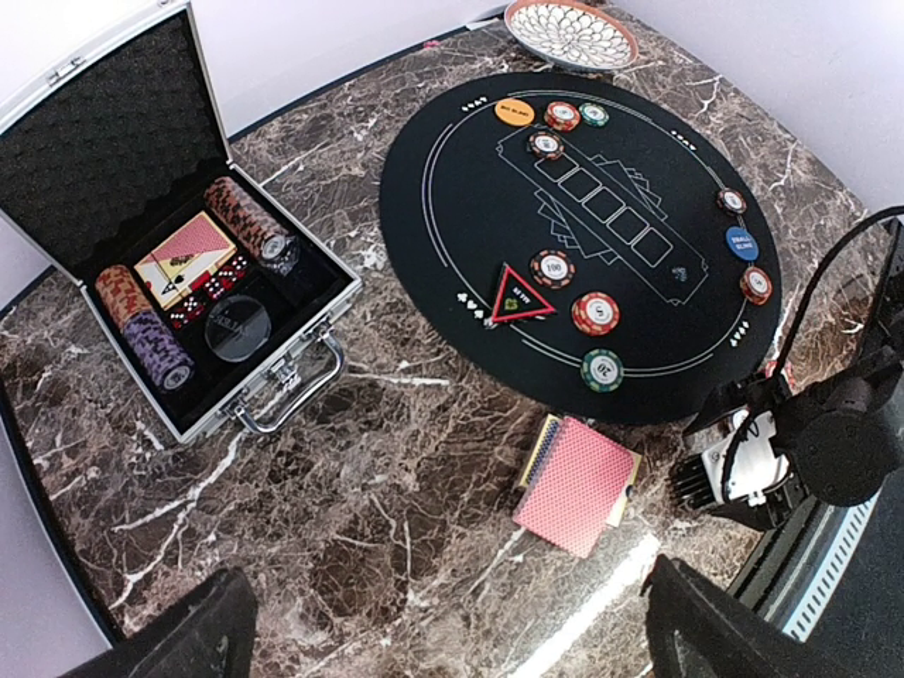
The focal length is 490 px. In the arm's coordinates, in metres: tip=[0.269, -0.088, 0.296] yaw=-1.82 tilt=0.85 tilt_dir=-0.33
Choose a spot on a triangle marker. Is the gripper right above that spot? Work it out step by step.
Triangle marker: pixel (519, 302)
Going straight down, the gripper lands at: (416, 562)
Offset right in the picture ≈ 0.092 m
Offset up in the picture ≈ 0.223 m
Picture right, in the arm's axes = (cos(yaw), sin(yaw)) = (cos(-1.82), sin(-1.82)) = (-0.247, -0.969)
Picture up, in the arm's axes = (-sin(yaw), cos(yaw)) = (0.969, -0.247)
Move = offset right × picture right + offset up × picture up = 0.092 × (-0.247, -0.969) + 0.223 × (0.969, -0.247) = (0.193, -0.144) m
Target = tip + move = (0.269, -0.088) + (0.193, -0.144) = (0.462, -0.232) m
Length of the move = √(0.193² + (-0.144)²) = 0.241 m
Lined up (within 0.02 m)? 0.241 ≥ 0.02, so no
